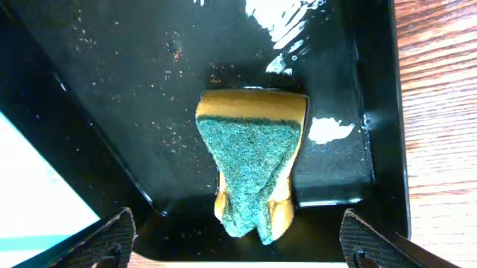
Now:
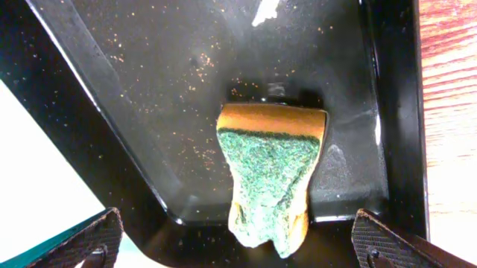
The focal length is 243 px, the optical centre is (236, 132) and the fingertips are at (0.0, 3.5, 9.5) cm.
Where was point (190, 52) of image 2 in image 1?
[168, 37]
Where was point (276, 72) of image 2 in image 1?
[257, 57]
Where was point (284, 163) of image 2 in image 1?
[265, 149]
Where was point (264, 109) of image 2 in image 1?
[245, 95]
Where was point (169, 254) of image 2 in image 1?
[155, 247]
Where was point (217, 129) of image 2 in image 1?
[196, 116]
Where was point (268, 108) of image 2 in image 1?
[248, 94]
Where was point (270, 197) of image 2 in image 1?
[254, 185]
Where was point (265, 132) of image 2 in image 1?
[245, 118]
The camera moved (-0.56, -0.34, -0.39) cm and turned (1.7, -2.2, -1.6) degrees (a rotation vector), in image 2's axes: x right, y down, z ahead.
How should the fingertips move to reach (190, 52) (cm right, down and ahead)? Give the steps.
Match in image 1: (168, 37)
Lens distortion: small
Corrected for the turn = (168, 37) rotated by (-1.7, 2.2, 1.6) degrees = (181, 44)
Shift in x = 181 - 190 = -9 px, too small to triangulate
Estimated depth ~ 13.6 cm
Right of the camera = (x - centre x) * depth / focal length = (190 - 236) * 13.6 / 243 = -2.6 cm
Down from the camera = (y - centre y) * depth / focal length = (52 - 132) * 13.6 / 243 = -4.5 cm
Offset = (right, down, depth) - fingertips = (-2.6, -4.5, 13.6) - (0.0, 3.5, 9.5) = (-2.6, -8.0, 4.1) cm
Between the fingers? no
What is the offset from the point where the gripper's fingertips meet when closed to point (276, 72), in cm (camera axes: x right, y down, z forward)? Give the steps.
Match in image 1: (257, 57)
Lens distortion: small
Corrected for the turn = (257, 57) rotated by (-1.7, 2.2, 1.6) degrees = (268, 65)
Shift in x = 268 - 276 = -8 px, too small to triangulate
Estimated depth ~ 13.0 cm
Right of the camera = (x - centre x) * depth / focal length = (276 - 236) * 13.0 / 243 = 2.1 cm
Down from the camera = (y - centre y) * depth / focal length = (72 - 132) * 13.0 / 243 = -3.2 cm
Offset = (right, down, depth) - fingertips = (2.1, -3.2, 13.0) - (0.0, 3.5, 9.5) = (2.1, -6.7, 3.5) cm
Between the fingers? no
